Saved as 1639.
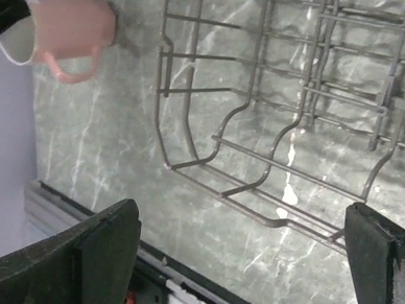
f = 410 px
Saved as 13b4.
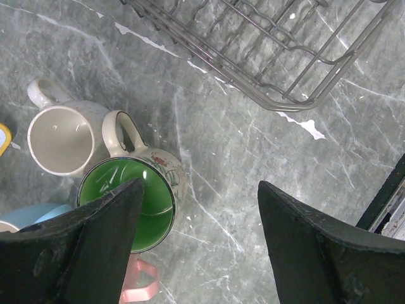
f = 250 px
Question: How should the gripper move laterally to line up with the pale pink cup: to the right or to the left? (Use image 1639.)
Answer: Left.

